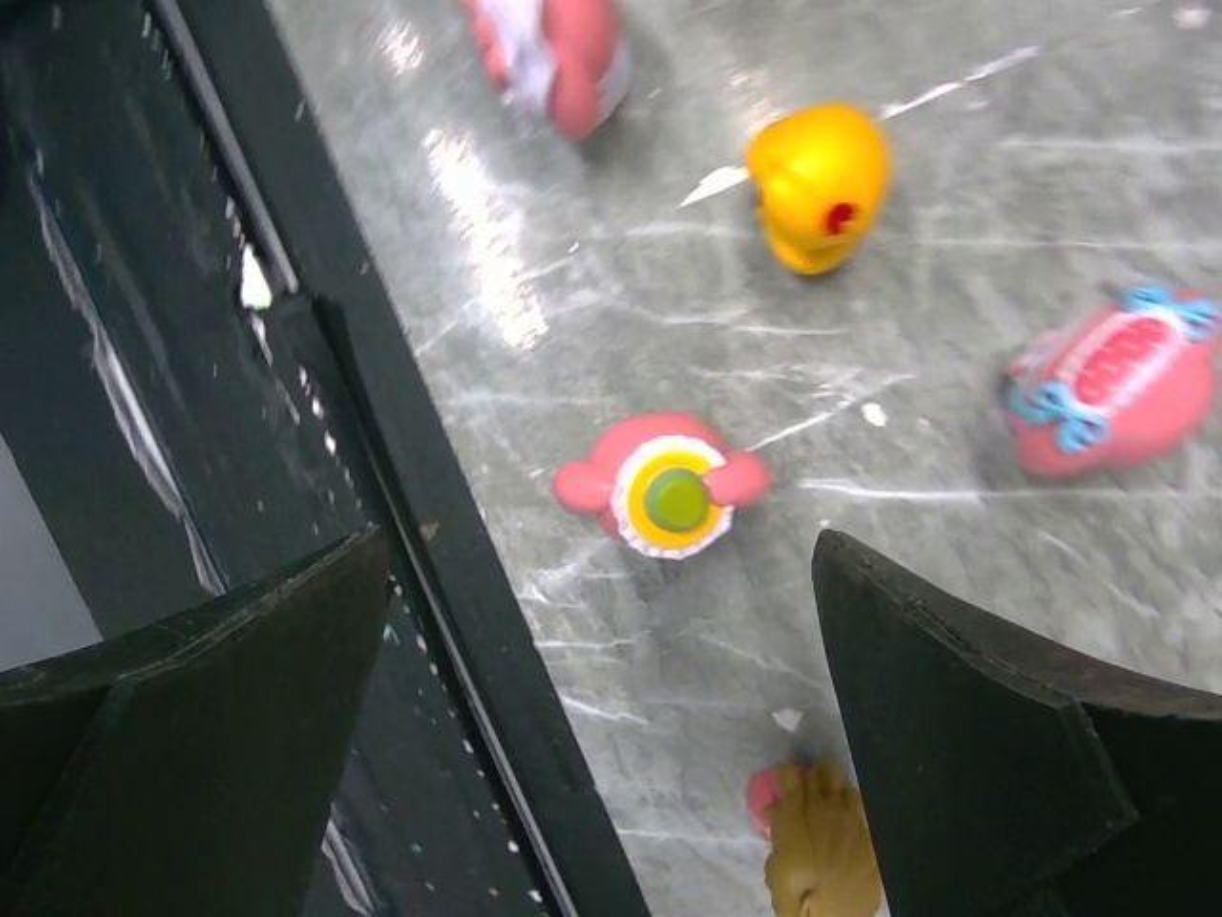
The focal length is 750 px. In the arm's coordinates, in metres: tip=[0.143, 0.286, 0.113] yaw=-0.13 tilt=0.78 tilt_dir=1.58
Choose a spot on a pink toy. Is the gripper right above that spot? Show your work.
Pink toy: pixel (1104, 392)
Where the gripper would land: (628, 507)
Gap right in the image ≈ 0.115 m
Gap up in the image ≈ 0.030 m
Image right, in the arm's axes = (cos(yaw), sin(yaw)) = (cos(-0.13), sin(-0.13)) = (0.992, -0.130)
Image up, in the arm's axes = (-sin(yaw), cos(yaw)) = (0.130, 0.992)
Move = gap right × image right + gap up × image up = 0.115 × (0.992, -0.130) + 0.030 × (0.130, 0.992) = (0.118, 0.015) m
Target = tip + move = (0.143, 0.286) + (0.118, 0.015) = (0.261, 0.301) m
Length of the move = √(0.118² + 0.015²) = 0.119 m
Lined up (within 0.02 m)? 0.119 ≥ 0.02, so no
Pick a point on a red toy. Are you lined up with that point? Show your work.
Red toy: pixel (554, 52)
Where the gripper would land: (628, 507)
Gap right in the image ≈ -0.019 m
Gap up in the image ≈ 0.113 m
Image right, in the arm's axes = (cos(yaw), sin(yaw)) = (cos(-0.13), sin(-0.13)) = (0.992, -0.130)
Image up, in the arm's axes = (-sin(yaw), cos(yaw)) = (0.130, 0.992)
Move = gap right × image right + gap up × image up = -0.019 × (0.992, -0.130) + 0.113 × (0.130, 0.992) = (-0.004, 0.115) m
Target = tip + move = (0.143, 0.286) + (-0.004, 0.115) = (0.139, 0.401) m
Length of the move = √((-0.004)² + 0.115²) = 0.115 m
Lined up (within 0.02 m)? 0.115 ≥ 0.02, so no
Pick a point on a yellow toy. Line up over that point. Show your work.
Yellow toy: pixel (816, 163)
Where the gripper would land: (628, 507)
Gap right in the image ≈ 0.045 m
Gap up in the image ≈ 0.085 m
Image right, in the arm's axes = (cos(yaw), sin(yaw)) = (cos(-0.13), sin(-0.13)) = (0.992, -0.130)
Image up, in the arm's axes = (-sin(yaw), cos(yaw)) = (0.130, 0.992)
Move = gap right × image right + gap up × image up = 0.045 × (0.992, -0.130) + 0.085 × (0.130, 0.992) = (0.056, 0.078) m
Target = tip + move = (0.143, 0.286) + (0.056, 0.078) = (0.199, 0.364) m
Length of the move = √(0.056² + 0.078²) = 0.096 m
Lined up before the move (within 0.02 m)? 0.096 ≥ 0.02, so no
